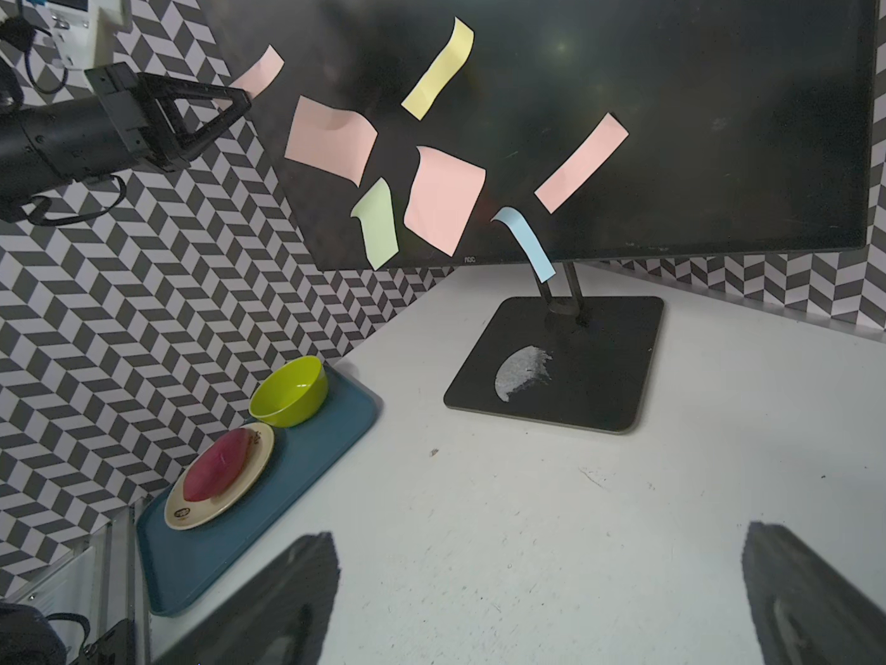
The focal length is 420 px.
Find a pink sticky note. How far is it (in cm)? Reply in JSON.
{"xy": [259, 70], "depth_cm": 42.3}
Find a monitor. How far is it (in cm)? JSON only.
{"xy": [658, 70], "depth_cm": 25.0}
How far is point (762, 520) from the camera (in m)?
0.345
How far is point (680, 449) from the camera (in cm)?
41.0
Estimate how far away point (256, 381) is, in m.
0.687
